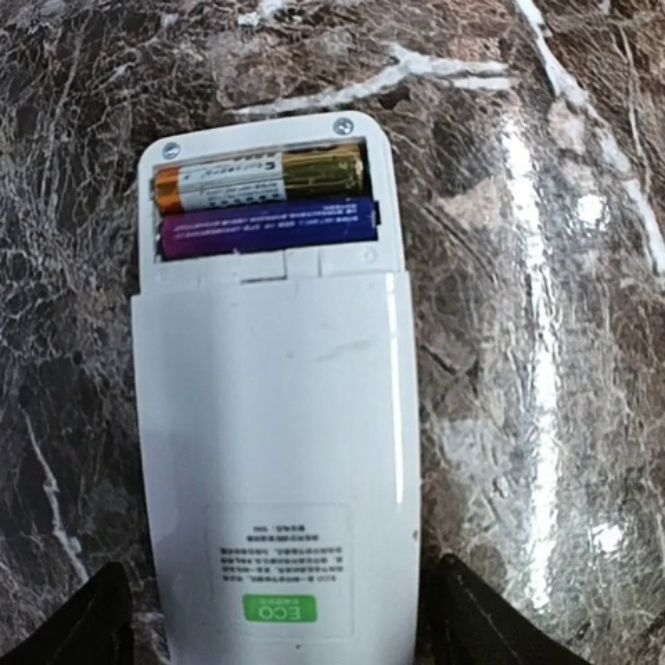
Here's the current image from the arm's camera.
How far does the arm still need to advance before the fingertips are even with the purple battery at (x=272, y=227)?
approximately 0.027 m
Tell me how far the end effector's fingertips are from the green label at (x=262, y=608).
approximately 0.009 m
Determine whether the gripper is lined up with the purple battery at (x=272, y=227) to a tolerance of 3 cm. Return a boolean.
false
